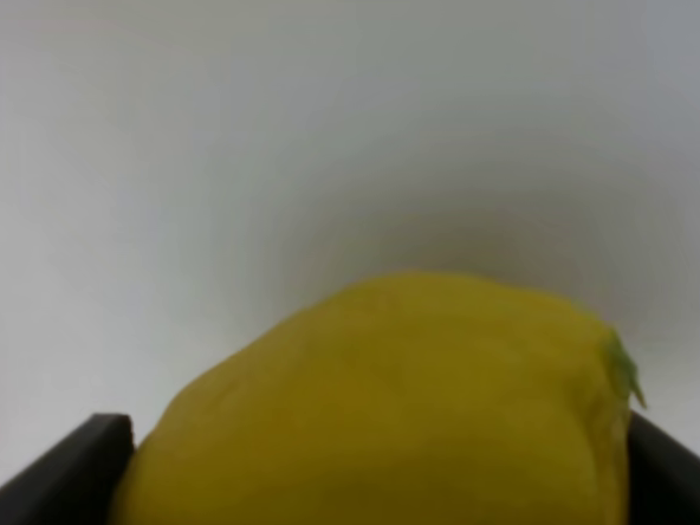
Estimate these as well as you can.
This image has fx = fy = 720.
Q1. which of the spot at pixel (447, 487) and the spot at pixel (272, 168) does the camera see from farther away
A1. The spot at pixel (272, 168)

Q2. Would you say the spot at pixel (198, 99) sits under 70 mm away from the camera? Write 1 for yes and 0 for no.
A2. 0

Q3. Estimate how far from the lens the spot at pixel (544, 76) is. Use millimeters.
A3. 147 mm

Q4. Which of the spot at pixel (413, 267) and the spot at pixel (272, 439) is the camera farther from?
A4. The spot at pixel (413, 267)

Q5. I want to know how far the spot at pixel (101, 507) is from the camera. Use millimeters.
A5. 104 mm

